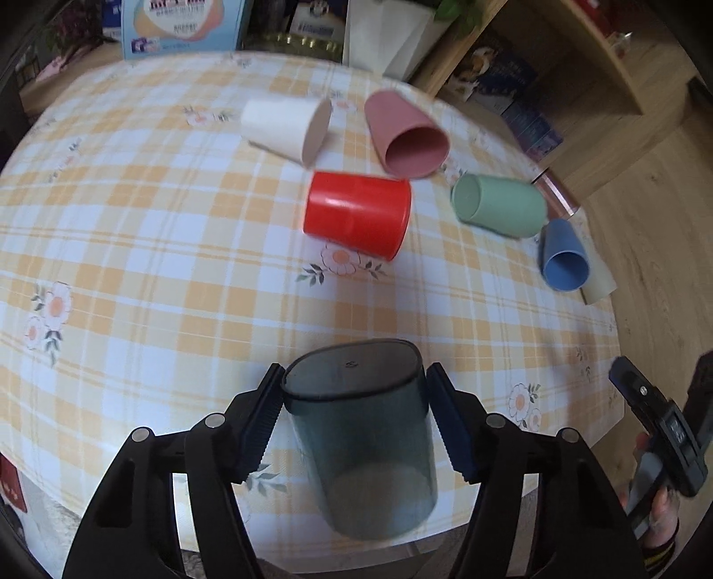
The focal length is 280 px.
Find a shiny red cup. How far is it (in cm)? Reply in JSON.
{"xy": [356, 213], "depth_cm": 17.1}
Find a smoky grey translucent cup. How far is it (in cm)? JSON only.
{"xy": [358, 438], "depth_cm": 9.2}
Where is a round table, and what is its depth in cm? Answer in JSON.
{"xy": [133, 249], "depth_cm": 15.3}
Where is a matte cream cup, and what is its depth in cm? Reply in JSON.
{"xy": [285, 129], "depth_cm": 18.4}
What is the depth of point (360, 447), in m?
0.09
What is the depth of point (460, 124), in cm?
37.8
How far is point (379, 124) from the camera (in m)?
0.24
